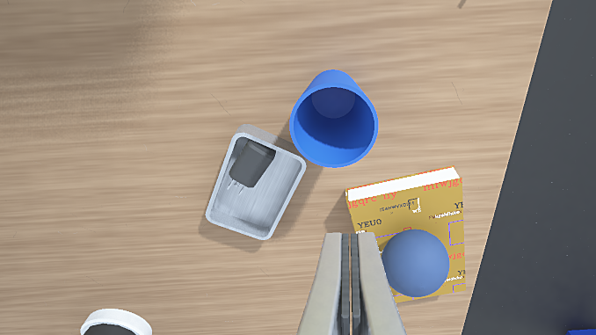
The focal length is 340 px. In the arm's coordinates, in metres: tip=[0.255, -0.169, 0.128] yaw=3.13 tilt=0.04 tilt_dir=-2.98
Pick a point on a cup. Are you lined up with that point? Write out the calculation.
Cup: at (333, 121)
Where the gripper would land: (338, 80)
Offset right in the image ≈ -0.005 m
Offset up in the image ≈ -0.046 m
Image right, in the arm's axes = (cos(yaw), sin(yaw)) = (cos(3.13), sin(3.13)) = (-1.000, 0.012)
Image up, in the arm's axes = (-sin(yaw), cos(yaw)) = (-0.012, -1.000)
Move = offset right * image right + offset up * image up = -0.005 * (-1.000, 0.012) + (-0.046) * (-0.012, -1.000) = (0.006, 0.046) m
Goal = tip + move = (0.255, -0.169) + (0.006, 0.046) = (0.261, -0.123) m
Length of the move = sqrt(0.006^2 + 0.046^2) = 0.046 m
Lined up (within 0.02 m)? 0.046 >= 0.02, so no
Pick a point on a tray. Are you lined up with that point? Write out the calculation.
Tray: at (266, 194)
Where the gripper would land: (338, 80)
Offset right in the image ≈ -0.083 m
Offset up in the image ≈ -0.131 m
Image right, in the arm's axes = (cos(yaw), sin(yaw)) = (cos(3.13), sin(3.13)) = (-1.000, 0.012)
Image up, in the arm's axes = (-sin(yaw), cos(yaw)) = (-0.012, -1.000)
Move = offset right * image right + offset up * image up = -0.083 * (-1.000, 0.012) + (-0.131) * (-0.012, -1.000) = (0.085, 0.130) m
Goal = tip + move = (0.255, -0.169) + (0.085, 0.130) = (0.340, -0.039) m
Length of the move = sqrt(0.085^2 + 0.130^2) = 0.155 m
Lined up (within 0.02 m)? 0.155 >= 0.02, so no
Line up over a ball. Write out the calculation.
Ball: at (415, 263)
Where the gripper would land: (338, 80)
Offset right in the image ≈ 0.070 m
Offset up in the image ≈ -0.162 m
Image right, in the arm's axes = (cos(yaw), sin(yaw)) = (cos(3.13), sin(3.13)) = (-1.000, 0.012)
Image up, in the arm's axes = (-sin(yaw), cos(yaw)) = (-0.012, -1.000)
Move = offset right * image right + offset up * image up = 0.070 * (-1.000, 0.012) + (-0.162) * (-0.012, -1.000) = (-0.068, 0.163) m
Goal = tip + move = (0.255, -0.169) + (-0.068, 0.163) = (0.187, -0.006) m
Length of the move = sqrt((-0.068)^2 + 0.163^2) = 0.177 m
Already lined up (within 0.02 m)? 0.177 >= 0.02, so no
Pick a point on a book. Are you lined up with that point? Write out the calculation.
Book: at (415, 209)
Where the gripper would land: (338, 80)
Offset right in the image ≈ 0.081 m
Offset up in the image ≈ -0.142 m
Image right, in the arm's axes = (cos(yaw), sin(yaw)) = (cos(3.13), sin(3.13)) = (-1.000, 0.012)
Image up, in the arm's axes = (-sin(yaw), cos(yaw)) = (-0.012, -1.000)
Move = offset right * image right + offset up * image up = 0.081 * (-1.000, 0.012) + (-0.142) * (-0.012, -1.000) = (-0.079, 0.143) m
Goal = tip + move = (0.255, -0.169) + (-0.079, 0.143) = (0.176, -0.026) m
Length of the move = sqrt((-0.079)^2 + 0.143^2) = 0.163 m
Lined up (within 0.02 m)? 0.163 >= 0.02, so no
